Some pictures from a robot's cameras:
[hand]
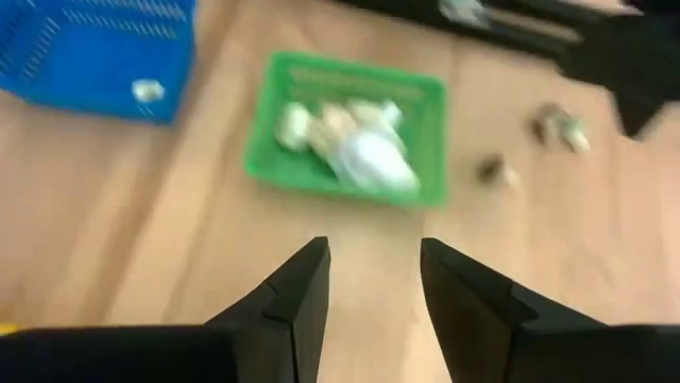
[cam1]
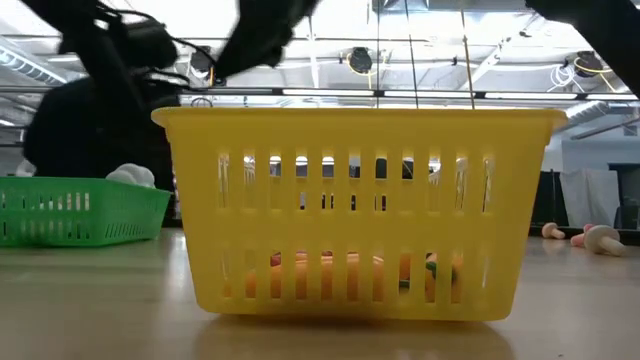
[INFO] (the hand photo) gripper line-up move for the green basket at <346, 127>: left: 0.7 cm, up: 0.9 cm
